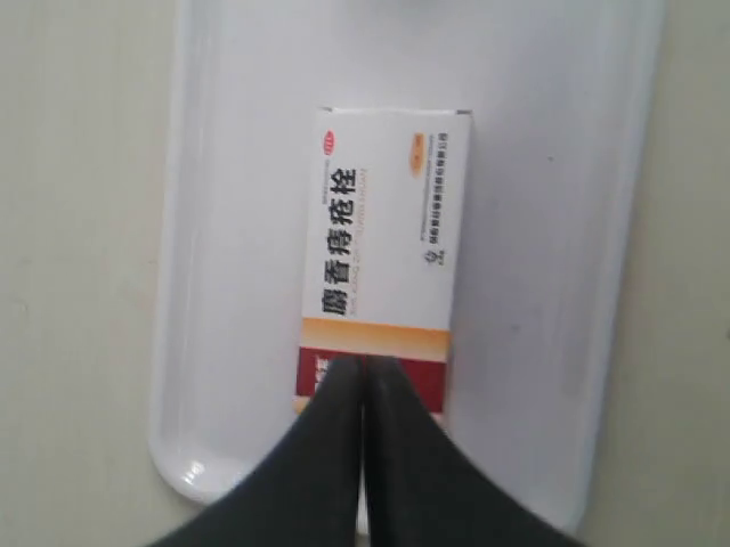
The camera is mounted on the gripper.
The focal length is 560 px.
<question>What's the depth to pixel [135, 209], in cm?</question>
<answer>It's roughly 27.1 cm from the lens.</answer>
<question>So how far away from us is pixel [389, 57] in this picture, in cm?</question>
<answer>The camera is 24.2 cm from pixel [389, 57].</answer>
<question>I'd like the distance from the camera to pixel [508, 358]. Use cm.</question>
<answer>The depth is 24.2 cm.</answer>
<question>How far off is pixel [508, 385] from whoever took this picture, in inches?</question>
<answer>It's about 9.6 in away.</answer>
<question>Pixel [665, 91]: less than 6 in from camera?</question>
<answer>No</answer>
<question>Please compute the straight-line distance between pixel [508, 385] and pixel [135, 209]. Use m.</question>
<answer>Just about 0.191 m.</answer>
